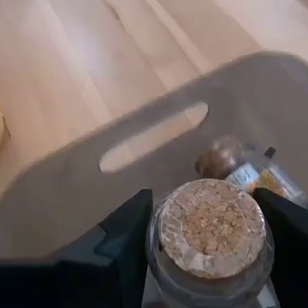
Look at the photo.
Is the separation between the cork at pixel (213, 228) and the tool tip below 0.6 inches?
Nope

